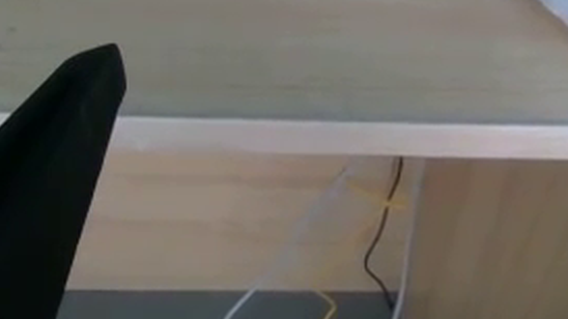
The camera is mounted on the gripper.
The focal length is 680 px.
- Camera distance of point (65,226)? Give it in centimeters. Digits only.
= 10.7
- Using depth, how far is point (193,303) from point (65,226)? Give it in centimeters. Digits only.
= 107.7
- Point (193,303) and point (247,67): which of them is farther from the lens?
= point (193,303)
- What's the difference between how far point (326,208) is and how far point (413,34) is from the camera? Give it in centimeters. Digits only.
= 71.8
- Say how far point (326,208) is from point (413,34). Give it in centimeters. Digits only.
= 72.9
- From point (247,67), how far is point (301,27)? Give it in centimeters. Digits only.
= 3.5
- distance from camera to point (262,143)? Give it in centimeters. Digits only.
= 26.1
